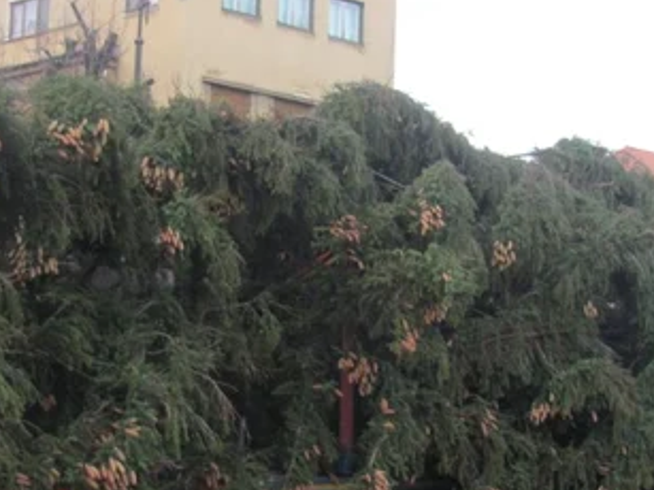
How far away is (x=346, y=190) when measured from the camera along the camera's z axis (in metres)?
11.4

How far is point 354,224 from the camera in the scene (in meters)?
11.2

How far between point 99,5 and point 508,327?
20147 millimetres

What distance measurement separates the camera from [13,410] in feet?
28.3

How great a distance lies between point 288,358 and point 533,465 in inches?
102

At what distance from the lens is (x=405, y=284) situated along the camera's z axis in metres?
10.8

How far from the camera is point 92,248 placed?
1008 cm

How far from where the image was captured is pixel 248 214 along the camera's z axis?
36.2ft

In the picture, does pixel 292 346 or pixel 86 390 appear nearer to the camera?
pixel 86 390

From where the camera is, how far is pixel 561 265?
1284cm

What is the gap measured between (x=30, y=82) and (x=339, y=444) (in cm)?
396

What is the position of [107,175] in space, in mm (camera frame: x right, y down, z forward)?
(-1382, -437, 9508)

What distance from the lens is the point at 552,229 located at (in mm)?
12760

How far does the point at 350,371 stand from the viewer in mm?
11620

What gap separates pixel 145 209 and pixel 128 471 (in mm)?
1738

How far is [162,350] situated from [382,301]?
183 cm

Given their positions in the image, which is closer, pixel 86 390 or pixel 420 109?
pixel 86 390

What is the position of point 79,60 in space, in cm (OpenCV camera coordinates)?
(-366, -273, 2235)

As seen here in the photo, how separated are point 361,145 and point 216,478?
2798mm

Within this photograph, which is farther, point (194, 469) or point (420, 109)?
point (420, 109)

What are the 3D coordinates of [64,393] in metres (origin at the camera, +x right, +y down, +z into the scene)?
(-1.72, 0.97, 9.88)
